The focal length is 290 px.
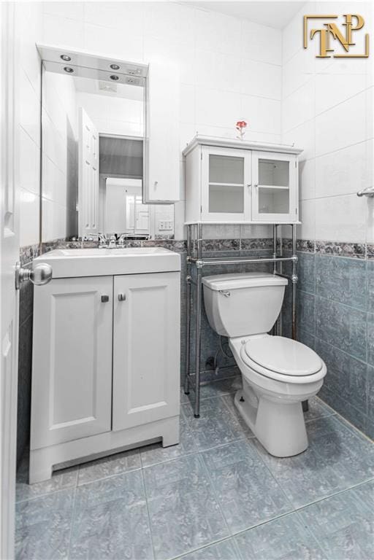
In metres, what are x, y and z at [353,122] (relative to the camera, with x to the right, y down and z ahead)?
(0.84, -0.80, 1.49)

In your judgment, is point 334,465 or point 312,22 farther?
point 312,22

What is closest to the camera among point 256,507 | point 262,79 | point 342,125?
point 256,507

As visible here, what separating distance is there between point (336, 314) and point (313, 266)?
32 cm

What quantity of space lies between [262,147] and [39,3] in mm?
1323

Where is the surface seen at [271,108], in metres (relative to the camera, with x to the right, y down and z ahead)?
(0.58, -1.17, 2.01)

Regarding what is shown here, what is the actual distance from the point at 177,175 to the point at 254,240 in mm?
700

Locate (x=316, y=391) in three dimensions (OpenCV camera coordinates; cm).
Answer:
(55, 48, 126)

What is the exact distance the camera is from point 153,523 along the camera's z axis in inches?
40.2

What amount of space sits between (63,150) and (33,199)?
41 centimetres

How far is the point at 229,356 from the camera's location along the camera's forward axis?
2.01m

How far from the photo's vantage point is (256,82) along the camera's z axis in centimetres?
196

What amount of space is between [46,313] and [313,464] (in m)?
1.30

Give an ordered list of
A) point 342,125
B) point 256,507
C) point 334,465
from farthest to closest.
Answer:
point 342,125, point 334,465, point 256,507

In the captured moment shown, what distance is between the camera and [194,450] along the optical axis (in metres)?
1.37

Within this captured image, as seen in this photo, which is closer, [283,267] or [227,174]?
[227,174]

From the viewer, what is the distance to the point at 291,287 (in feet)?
6.44

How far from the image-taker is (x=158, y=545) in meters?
0.95

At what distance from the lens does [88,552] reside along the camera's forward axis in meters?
0.92

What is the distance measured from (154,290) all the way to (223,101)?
138 centimetres

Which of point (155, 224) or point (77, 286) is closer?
point (77, 286)

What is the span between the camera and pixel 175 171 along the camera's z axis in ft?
5.42

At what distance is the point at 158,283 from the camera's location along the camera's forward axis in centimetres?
131
